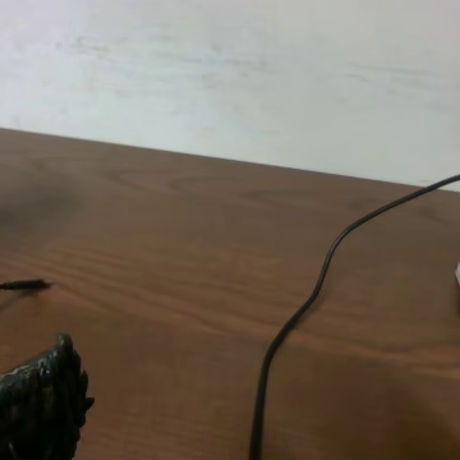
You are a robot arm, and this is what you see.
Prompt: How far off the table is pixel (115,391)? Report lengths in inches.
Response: 0 in.

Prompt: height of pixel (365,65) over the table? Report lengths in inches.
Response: 6 in.

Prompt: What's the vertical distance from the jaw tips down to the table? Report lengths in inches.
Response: 7 in.

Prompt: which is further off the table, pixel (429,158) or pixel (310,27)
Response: Pixel (310,27).

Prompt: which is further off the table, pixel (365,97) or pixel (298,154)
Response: Pixel (365,97).

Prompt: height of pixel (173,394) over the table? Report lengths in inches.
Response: 0 in.

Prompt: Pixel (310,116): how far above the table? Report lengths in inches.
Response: 3 in.

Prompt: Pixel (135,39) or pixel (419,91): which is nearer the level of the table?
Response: Pixel (419,91).

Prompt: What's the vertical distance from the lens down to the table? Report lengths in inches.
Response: 10 in.

